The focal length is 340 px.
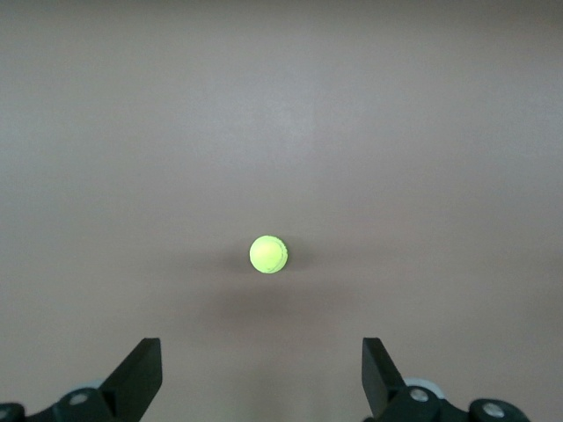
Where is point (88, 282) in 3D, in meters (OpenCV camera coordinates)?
(-0.366, 0.127, 0.633)

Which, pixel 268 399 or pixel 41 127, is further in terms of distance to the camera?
pixel 268 399

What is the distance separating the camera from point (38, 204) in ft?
2.017

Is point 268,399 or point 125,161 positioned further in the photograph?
point 268,399

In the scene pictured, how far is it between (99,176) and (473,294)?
72.8 cm

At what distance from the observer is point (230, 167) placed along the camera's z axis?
2.007ft

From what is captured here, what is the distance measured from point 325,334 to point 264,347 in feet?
0.396

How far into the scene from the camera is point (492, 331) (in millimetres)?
653

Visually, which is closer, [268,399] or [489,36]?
[489,36]

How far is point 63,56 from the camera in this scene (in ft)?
1.921

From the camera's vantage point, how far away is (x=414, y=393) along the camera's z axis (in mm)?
106

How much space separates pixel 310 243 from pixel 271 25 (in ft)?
1.280

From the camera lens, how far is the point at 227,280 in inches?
25.03

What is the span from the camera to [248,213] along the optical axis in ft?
2.040

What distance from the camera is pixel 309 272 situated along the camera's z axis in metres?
0.636

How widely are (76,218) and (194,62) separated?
35.3cm

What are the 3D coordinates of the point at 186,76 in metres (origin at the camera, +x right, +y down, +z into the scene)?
(-0.170, -0.241, 0.592)

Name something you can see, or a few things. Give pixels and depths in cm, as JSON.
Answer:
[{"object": "ball", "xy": [268, 255], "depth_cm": 58.0}]
